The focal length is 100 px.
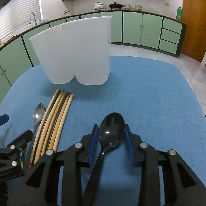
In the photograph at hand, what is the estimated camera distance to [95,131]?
108mm

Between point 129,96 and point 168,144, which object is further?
point 129,96

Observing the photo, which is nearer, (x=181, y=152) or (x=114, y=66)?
(x=181, y=152)

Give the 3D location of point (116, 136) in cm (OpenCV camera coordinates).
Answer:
(1.5, 3.9, 10.7)

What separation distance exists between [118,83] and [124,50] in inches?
64.47

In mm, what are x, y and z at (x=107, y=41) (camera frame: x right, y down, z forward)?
(6, -97, 131)

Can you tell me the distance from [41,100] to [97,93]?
0.125 m

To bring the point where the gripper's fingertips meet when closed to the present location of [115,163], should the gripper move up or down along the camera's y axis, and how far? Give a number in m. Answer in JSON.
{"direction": "down", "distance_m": 0.037}

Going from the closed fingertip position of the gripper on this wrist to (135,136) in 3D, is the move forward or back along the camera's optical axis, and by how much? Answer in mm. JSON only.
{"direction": "back", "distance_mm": 38}

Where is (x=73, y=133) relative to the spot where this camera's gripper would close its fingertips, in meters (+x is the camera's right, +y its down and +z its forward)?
(-0.056, 0.007, 0.005)

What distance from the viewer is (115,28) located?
4.808ft

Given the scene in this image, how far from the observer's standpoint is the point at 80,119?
0.482 ft

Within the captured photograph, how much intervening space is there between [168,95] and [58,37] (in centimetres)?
22.3

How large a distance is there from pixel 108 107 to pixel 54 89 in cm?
13.2

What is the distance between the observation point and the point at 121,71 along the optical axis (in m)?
0.214

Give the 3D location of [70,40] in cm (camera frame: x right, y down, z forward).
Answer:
(-5.1, -9.3, 11.8)

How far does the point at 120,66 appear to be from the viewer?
22.8 centimetres

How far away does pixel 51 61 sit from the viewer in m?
0.155

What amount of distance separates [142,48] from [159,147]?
1960 mm

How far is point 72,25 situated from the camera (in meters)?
0.095

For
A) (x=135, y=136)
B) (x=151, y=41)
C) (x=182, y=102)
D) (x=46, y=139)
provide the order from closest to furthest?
(x=135, y=136) → (x=46, y=139) → (x=182, y=102) → (x=151, y=41)

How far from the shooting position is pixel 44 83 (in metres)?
0.220

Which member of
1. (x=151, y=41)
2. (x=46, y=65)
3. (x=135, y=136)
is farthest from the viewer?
(x=151, y=41)

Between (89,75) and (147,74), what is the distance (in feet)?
0.431

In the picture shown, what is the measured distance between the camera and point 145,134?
0.399 feet

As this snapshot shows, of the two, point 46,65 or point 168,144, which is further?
point 46,65

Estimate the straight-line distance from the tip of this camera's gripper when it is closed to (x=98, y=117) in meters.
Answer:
0.031
